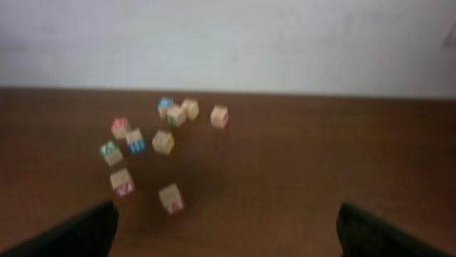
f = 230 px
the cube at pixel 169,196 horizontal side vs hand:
Left.
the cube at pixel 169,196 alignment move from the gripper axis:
Left by 9.2 centimeters, down by 18.6 centimeters.
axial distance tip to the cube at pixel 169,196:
22.2 centimeters.
